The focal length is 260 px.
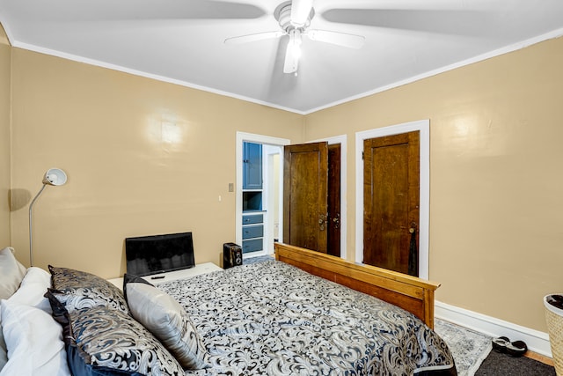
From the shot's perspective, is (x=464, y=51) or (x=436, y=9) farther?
(x=464, y=51)

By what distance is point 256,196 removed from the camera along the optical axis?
18.1ft

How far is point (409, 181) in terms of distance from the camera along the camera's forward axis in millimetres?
3072

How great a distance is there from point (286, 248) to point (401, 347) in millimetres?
1490

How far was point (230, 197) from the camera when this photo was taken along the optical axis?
3.67 m

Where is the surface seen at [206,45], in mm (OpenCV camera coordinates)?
(-685, -1298, 2408)

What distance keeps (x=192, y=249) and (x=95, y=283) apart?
6.36 feet

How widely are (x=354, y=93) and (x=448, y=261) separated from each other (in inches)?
92.0

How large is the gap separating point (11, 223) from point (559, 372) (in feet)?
14.9

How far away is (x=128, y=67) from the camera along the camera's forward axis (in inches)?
113

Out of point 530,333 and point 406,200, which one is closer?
point 530,333

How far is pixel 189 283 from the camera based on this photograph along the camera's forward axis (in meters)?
2.12

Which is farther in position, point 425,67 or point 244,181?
point 244,181

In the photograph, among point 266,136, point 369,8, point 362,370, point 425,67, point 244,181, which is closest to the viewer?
point 362,370

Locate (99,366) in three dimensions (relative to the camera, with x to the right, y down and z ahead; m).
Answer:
(-0.54, 0.53, 0.78)

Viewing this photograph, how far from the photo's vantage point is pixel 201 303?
171cm

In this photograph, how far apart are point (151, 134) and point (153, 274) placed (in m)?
1.59

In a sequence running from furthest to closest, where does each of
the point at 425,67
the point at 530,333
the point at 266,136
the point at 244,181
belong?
the point at 244,181 > the point at 266,136 > the point at 425,67 > the point at 530,333

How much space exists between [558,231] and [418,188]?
1154mm

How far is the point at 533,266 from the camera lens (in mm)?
2289

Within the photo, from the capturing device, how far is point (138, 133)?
2.99 m

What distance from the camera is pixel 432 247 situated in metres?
2.93

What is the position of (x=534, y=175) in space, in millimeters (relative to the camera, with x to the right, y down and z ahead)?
(2191, -107, 2291)
